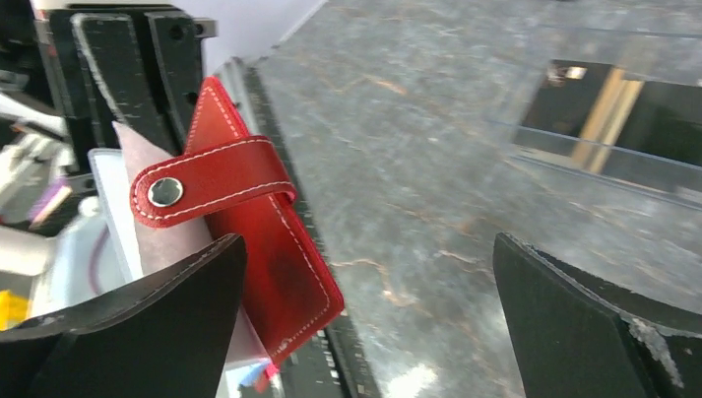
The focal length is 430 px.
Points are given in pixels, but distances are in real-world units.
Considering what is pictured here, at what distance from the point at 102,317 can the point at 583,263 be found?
1.028ft

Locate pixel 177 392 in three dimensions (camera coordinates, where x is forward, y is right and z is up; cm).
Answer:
(10.0, -4.0, -4.5)

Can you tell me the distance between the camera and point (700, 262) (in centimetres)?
26.3

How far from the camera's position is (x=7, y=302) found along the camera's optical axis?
251.5 centimetres

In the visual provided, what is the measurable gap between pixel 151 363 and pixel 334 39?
584 mm

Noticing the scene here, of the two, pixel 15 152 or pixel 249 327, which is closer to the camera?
pixel 249 327

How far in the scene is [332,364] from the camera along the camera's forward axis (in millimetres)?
396

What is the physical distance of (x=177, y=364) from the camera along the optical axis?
100 millimetres

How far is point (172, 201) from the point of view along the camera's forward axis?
0.127 meters

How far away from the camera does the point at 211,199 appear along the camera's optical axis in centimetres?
12.9

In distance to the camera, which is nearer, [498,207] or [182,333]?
[182,333]

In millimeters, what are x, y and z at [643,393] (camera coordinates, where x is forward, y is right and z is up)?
(66, 47, -31)

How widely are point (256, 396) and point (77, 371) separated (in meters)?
0.402

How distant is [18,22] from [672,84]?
17.02 inches

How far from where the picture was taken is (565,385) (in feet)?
0.307

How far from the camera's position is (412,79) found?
1.596 feet

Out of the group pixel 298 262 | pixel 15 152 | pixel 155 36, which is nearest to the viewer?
pixel 298 262

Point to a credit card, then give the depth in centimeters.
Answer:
[603,112], 32.0 centimeters
